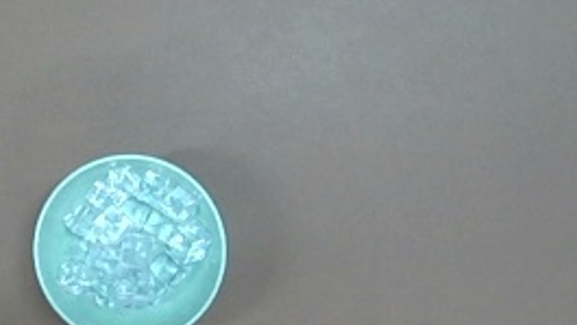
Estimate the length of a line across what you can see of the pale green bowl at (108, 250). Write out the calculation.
Actual size ~ 13.4 cm
Edge pixels: (33, 250), (225, 250)
Apparent size = 225 - 33 = 192 px
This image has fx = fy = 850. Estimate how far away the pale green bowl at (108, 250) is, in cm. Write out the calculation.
Distance from the camera = focal length * actual size / apparent size = 850 * 13.4 / 192 = 59.3 cm
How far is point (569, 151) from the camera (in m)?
0.622
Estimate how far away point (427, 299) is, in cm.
64.0
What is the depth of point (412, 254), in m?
0.635
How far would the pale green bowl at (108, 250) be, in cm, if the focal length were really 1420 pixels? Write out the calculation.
Distance from the camera = focal length * actual size / apparent size = 1420 * 13.4 / 192 = 99.1 cm
